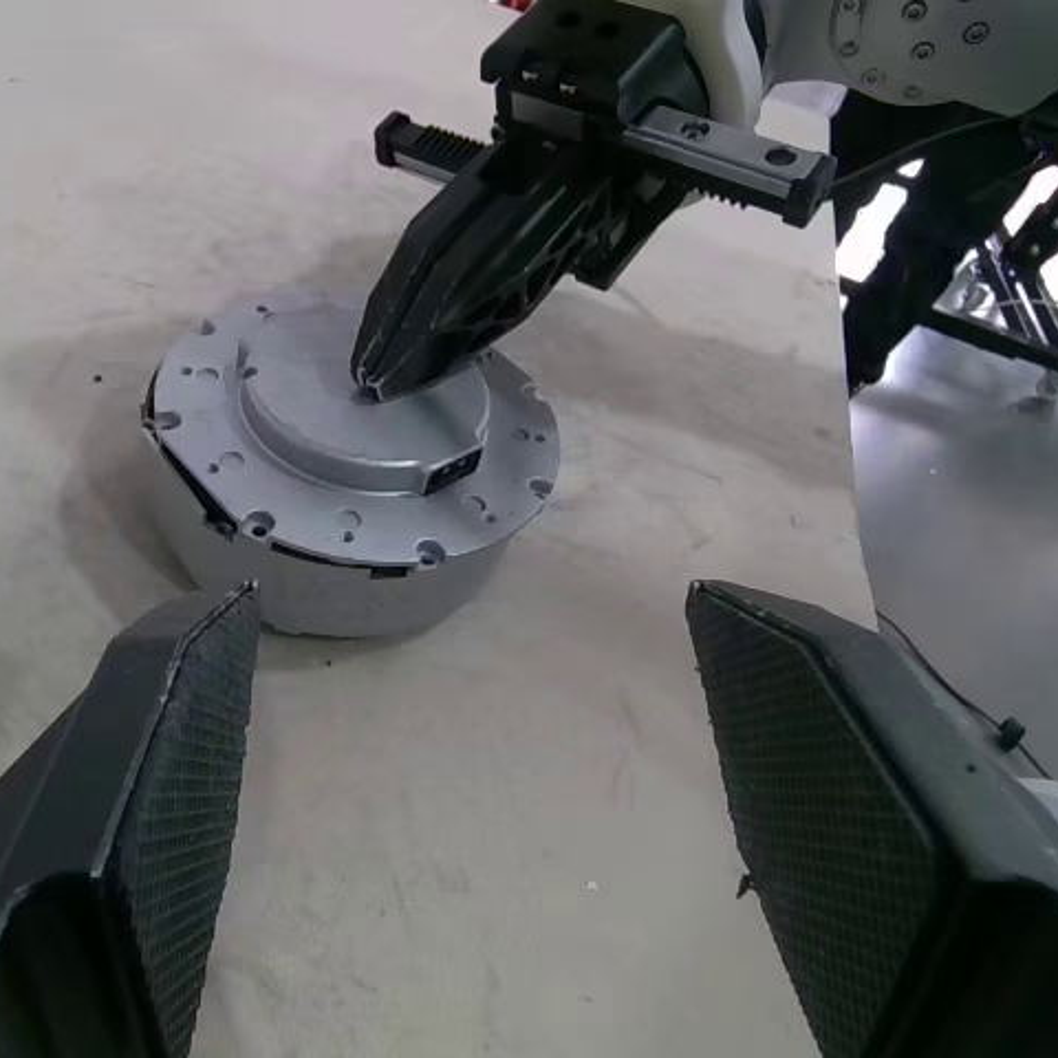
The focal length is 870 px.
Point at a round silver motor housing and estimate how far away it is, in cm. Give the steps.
Position in the image: (369, 512)
Endpoints: (146, 404), (511, 534)
Size in pixels = √((511 − 146)² + (534 − 404)²) = 387 px
Actual size ≈ 8.0 cm
Depth = focal length × actual size ÷ size in pixels = 870 × 8.0 ÷ 387 = 18.0 cm
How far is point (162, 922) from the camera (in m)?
0.066
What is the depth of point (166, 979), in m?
0.066
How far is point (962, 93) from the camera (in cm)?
21.4
